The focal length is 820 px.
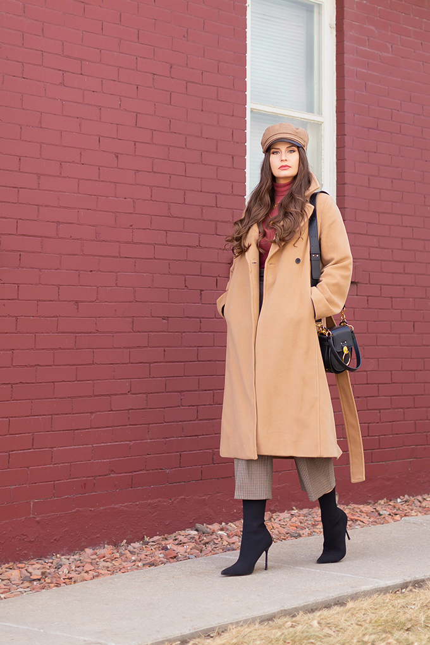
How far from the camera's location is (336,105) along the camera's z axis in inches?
246

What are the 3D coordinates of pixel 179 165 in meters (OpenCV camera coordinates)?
(-0.23, -1.01, 5.28)

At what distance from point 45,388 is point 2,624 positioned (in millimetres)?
1513

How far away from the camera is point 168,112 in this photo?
206 inches

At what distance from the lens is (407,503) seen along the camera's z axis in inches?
249

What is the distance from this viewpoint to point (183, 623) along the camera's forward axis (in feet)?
11.1

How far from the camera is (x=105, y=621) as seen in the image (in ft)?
11.4

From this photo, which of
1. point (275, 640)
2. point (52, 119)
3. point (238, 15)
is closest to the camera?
point (275, 640)

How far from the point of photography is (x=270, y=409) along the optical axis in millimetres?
4156

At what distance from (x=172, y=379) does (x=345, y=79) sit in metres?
2.69

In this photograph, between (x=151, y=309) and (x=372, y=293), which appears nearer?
(x=151, y=309)

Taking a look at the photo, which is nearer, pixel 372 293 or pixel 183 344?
pixel 183 344

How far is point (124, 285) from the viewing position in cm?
501

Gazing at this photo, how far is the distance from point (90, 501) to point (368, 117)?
354 centimetres

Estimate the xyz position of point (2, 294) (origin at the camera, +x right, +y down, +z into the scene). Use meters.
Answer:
(-1.17, -0.15, 4.52)

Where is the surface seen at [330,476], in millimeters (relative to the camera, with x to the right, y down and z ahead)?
(593, 790, 4230)

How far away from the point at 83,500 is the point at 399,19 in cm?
445

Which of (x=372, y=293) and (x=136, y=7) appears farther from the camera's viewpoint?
(x=372, y=293)

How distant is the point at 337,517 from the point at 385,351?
223 cm

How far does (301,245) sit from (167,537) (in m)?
2.07

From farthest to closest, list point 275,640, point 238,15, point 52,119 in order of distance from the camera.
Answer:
point 238,15, point 52,119, point 275,640

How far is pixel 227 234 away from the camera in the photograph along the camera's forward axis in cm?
550

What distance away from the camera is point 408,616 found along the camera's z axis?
3.56m
